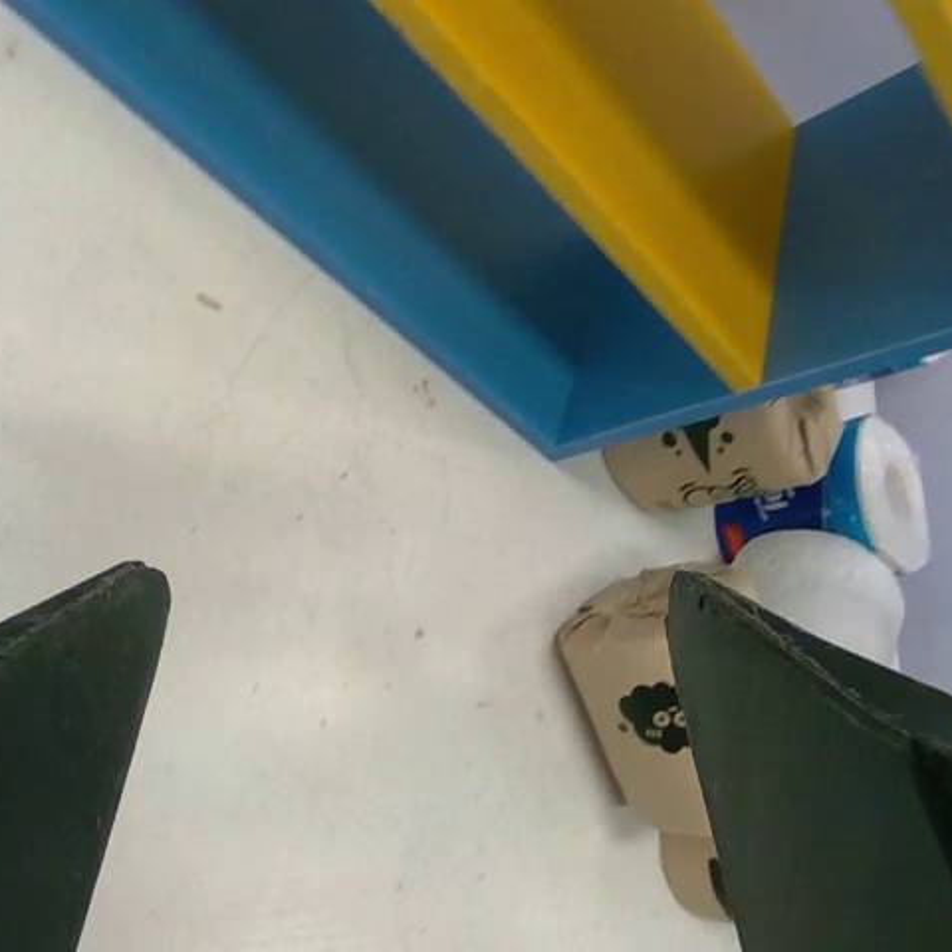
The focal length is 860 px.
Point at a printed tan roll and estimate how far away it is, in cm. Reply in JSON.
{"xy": [758, 451], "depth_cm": 48.6}
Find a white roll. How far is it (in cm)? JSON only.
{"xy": [822, 584], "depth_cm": 52.7}
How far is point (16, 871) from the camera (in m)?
0.099
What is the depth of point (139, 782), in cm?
32.2
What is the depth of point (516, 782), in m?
0.447
